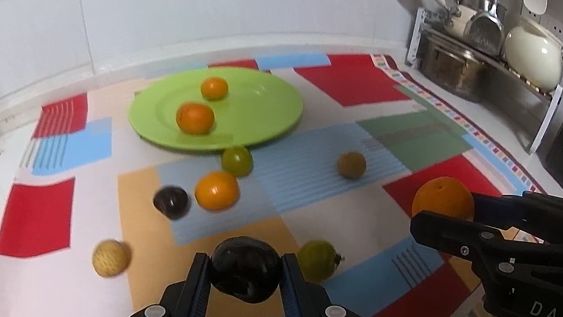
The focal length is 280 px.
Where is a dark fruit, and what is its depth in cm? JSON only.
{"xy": [246, 275], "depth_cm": 10.1}
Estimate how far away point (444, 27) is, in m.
0.441
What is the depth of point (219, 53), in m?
0.420
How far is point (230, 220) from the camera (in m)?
0.217
